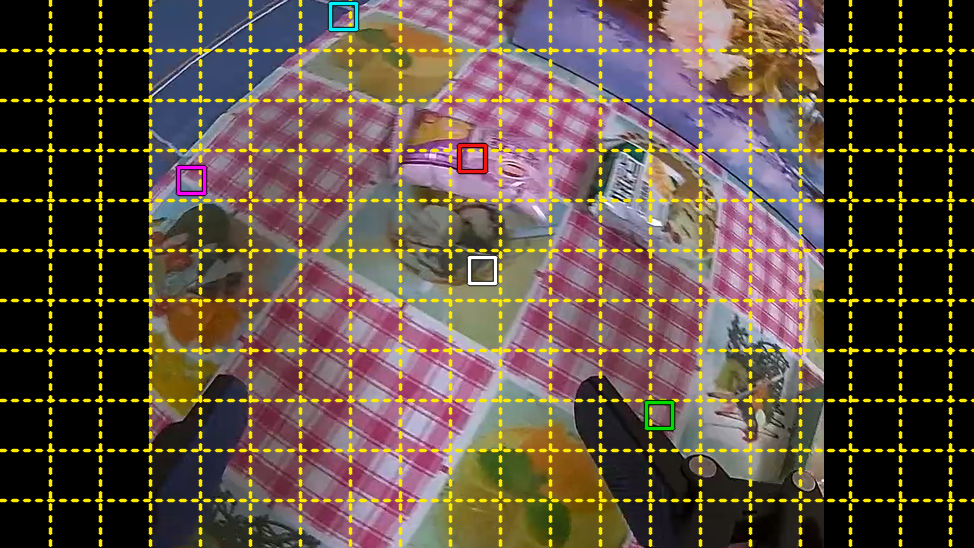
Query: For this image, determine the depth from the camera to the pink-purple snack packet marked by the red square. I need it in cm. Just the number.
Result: 23.8
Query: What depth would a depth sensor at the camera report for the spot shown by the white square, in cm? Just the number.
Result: 25.0
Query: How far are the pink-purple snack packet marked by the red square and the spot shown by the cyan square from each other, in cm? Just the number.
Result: 24.2
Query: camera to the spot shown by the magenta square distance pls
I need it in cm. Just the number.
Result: 22.9
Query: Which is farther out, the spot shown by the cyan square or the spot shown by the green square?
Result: spot shown by the cyan square
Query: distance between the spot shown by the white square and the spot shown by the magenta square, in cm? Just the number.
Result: 21.0
